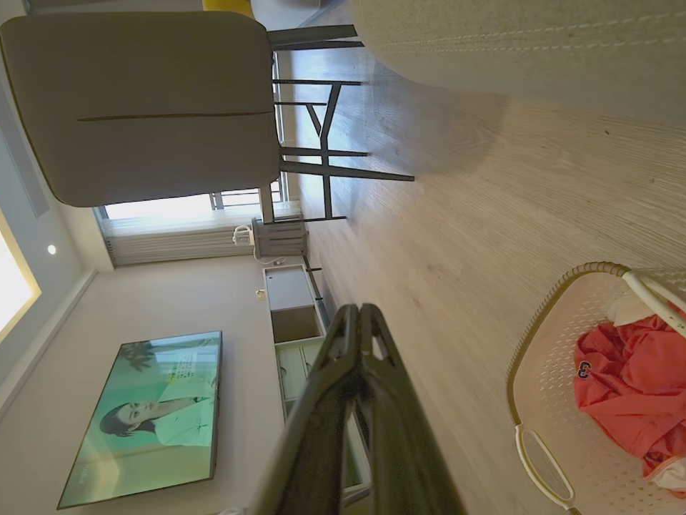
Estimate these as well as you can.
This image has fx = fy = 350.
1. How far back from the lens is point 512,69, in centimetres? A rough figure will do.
21
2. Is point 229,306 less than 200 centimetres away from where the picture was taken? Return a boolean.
false
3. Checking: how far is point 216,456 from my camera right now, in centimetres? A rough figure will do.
200
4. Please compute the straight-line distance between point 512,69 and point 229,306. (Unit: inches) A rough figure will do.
128
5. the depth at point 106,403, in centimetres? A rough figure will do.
229
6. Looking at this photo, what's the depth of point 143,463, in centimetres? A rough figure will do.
194
